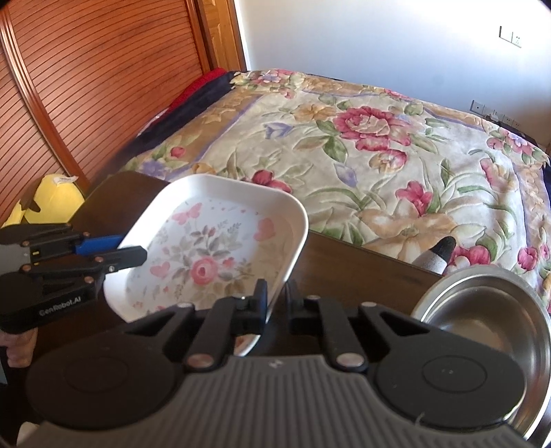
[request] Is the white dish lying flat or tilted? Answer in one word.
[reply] Tilted
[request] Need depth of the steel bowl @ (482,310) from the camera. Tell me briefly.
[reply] Estimated at 11.9 cm.
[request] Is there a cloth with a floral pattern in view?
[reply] Yes, there is.
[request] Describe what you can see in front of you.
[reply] A white dish with a pink floral pattern is tilted up just beyond my black gripper, over a dark surface. Behind it lies a beige cloth printed with pink flowers and green leaves, and a metal bowl sits at the right edge. A slatted brown wooden panel and a yellow object are at the left, with a pale wall at the back.
